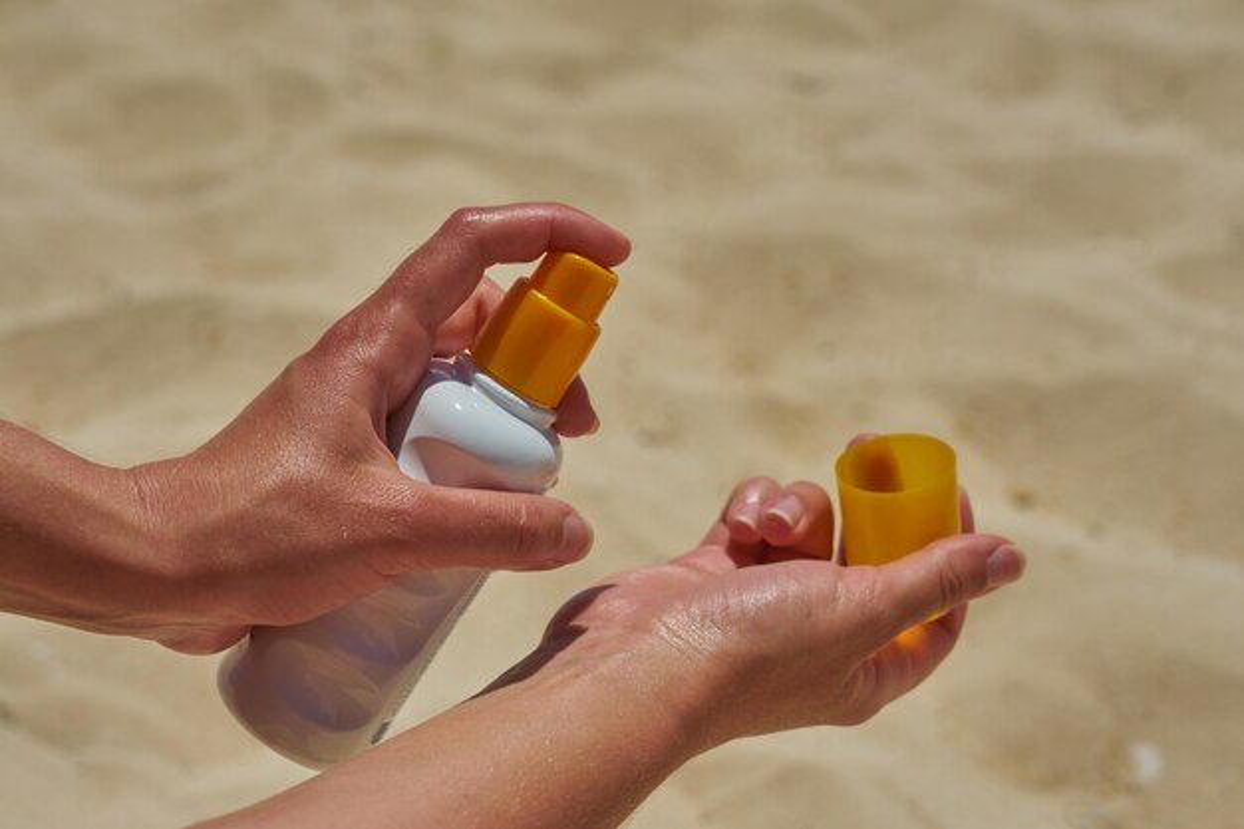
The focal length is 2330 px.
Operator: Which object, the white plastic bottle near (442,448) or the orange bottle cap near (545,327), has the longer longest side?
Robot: white plastic bottle
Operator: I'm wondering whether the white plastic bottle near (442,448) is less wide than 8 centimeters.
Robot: yes
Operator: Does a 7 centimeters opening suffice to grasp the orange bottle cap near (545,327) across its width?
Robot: yes
